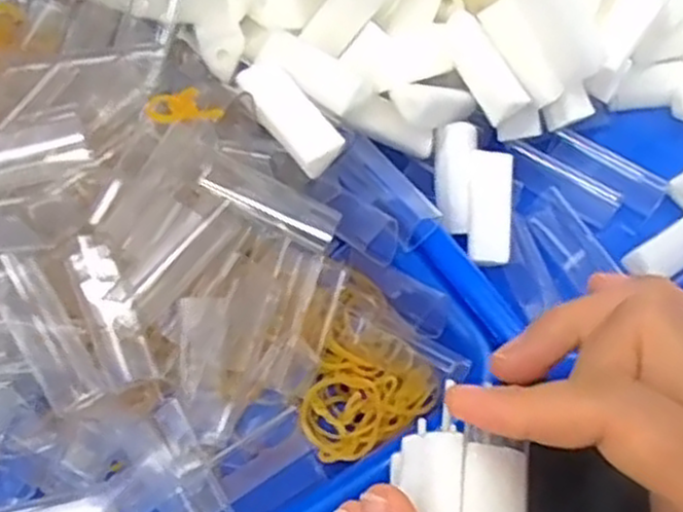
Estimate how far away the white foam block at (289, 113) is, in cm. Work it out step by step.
Edge pixels: (246, 67), (332, 163)
Actual size ≈ 4.9 cm
Apparent size = √((332 - 246)² + (163 - 67)²) = 129 px
Focal length ≈ 790 px
Depth = focal length × actual size / apparent size = 790 × 4.9 / 129 = 30.0 cm
